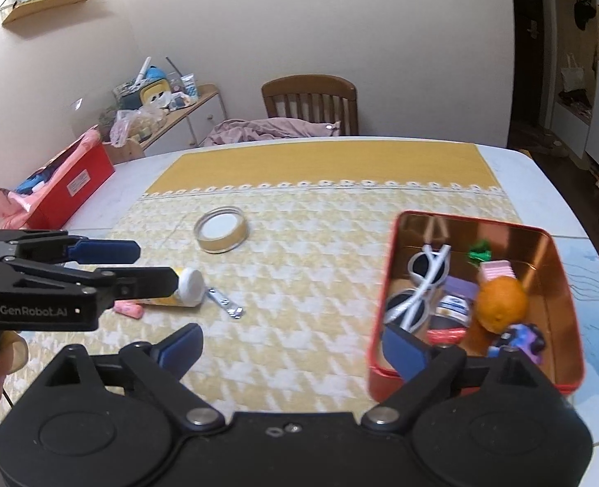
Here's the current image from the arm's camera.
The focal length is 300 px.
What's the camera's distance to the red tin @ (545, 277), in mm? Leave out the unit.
251
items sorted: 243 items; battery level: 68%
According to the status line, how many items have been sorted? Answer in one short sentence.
243 items have been sorted.
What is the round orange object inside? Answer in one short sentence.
The round orange object is inside the red-rimmed bin on the right.
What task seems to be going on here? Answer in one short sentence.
Small items on a table seem to be getting sorted into or out of a bin with a gripper.
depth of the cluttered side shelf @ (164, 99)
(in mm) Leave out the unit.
1025
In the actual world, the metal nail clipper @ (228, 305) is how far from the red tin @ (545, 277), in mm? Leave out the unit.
356
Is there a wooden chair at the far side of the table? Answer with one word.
Yes
